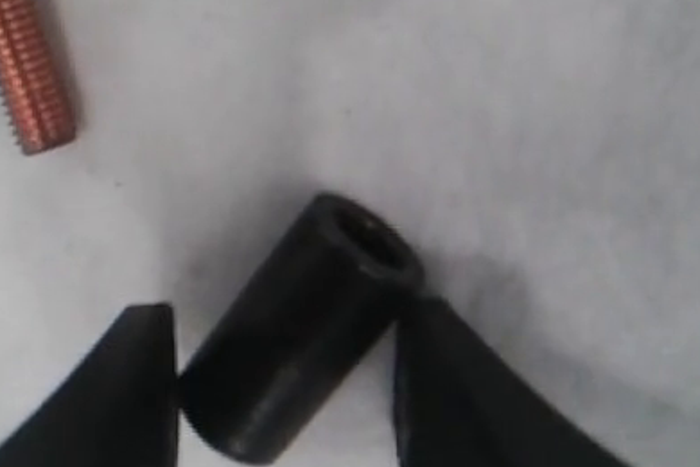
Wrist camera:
Q1. Would a ruler show the short black sleeve as wider than 3 centimeters?
A1. no

Q2. If I drew a straight line from the short black sleeve at (309, 304) to the bolt at (6, 56), how long would it be? A rough figure will do. Use a full sentence.
A2. A straight line from the short black sleeve to the bolt would be 5 centimeters long.

Q3. The short black sleeve — real length? A rough figure will do. Use a full sentence.
A3. Tip to tip, the short black sleeve measures about 4 centimeters.

Q4. What's the depth of the bolt in this frame? A rough figure will do. Use a full sentence.
A4. Looking through the camera, the bolt is about 12 centimeters away.

